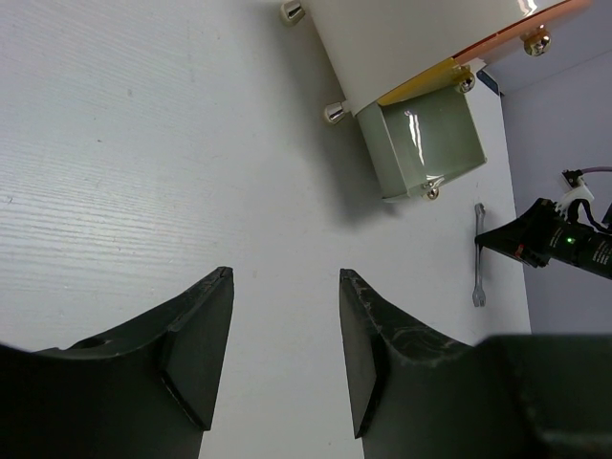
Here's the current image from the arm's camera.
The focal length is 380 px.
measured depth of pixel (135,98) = 313 mm.
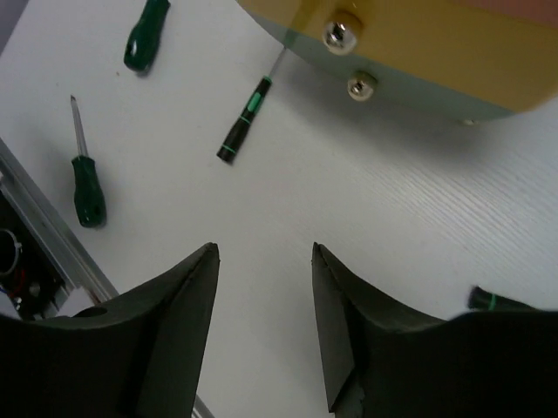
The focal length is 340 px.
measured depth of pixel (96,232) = 448 mm.
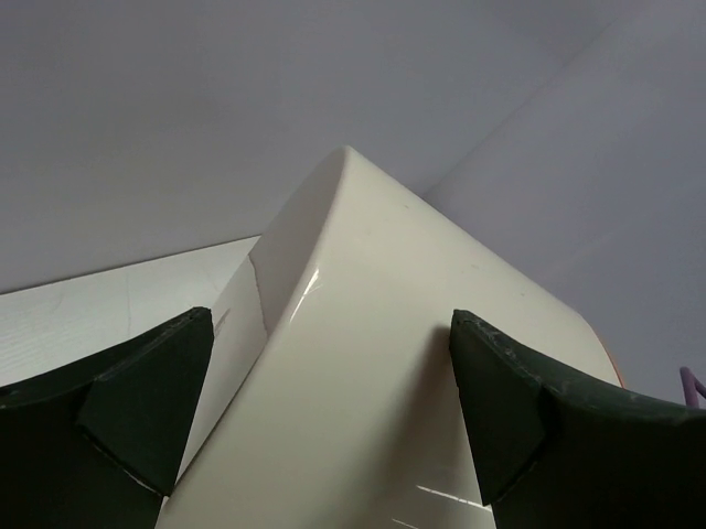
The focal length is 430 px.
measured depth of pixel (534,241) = 723 mm.
